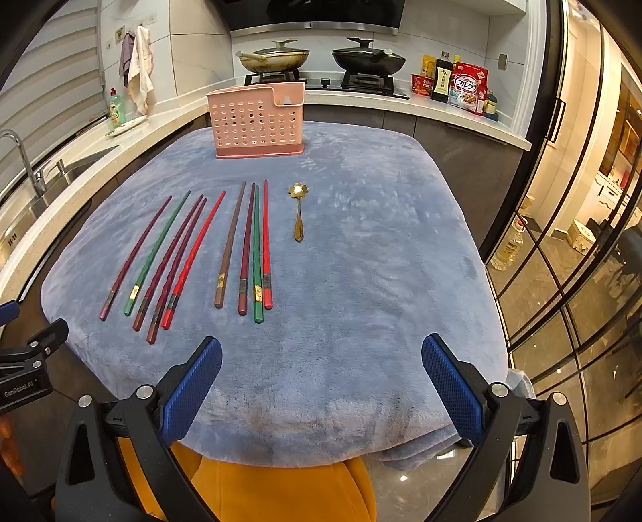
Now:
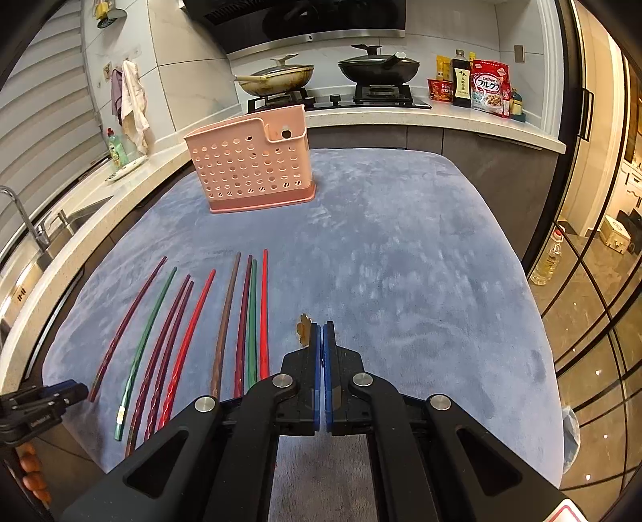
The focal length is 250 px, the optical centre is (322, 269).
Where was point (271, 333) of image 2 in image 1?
[270, 225]
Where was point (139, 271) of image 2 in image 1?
[153, 196]
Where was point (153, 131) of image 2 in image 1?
[155, 94]
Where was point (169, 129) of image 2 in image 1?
[170, 94]
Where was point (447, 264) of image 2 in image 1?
[400, 199]
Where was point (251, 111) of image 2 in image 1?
[247, 85]
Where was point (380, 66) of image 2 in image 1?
[369, 58]
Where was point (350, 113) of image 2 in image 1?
[336, 95]
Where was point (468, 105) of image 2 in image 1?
[445, 100]
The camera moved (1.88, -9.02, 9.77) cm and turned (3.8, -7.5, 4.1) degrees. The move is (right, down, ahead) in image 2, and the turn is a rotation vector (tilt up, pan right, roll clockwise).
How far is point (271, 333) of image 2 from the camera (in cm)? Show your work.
In image 1: (270, 225)
Lens distortion: small
Corrected for the turn = (270, 225) rotated by (-3.8, 7.5, -4.1) degrees = (301, 245)
Shift in y = 245 - 333 = -88 px
Pixels from centre = 245 - 269 = -24 px
Depth = (focal length * move down - pixels from centre * move ahead) / shift = (250 * (-9.02) - (-24) * 9.77) / (-88) = (-2255 - (-234.48)) / (-88) = -2020.52 / (-88) = 23.0 cm
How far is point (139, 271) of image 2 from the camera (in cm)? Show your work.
In image 1: (153, 196)
Lens distortion: too large to triangulate
Depth ≈ 30.9 cm
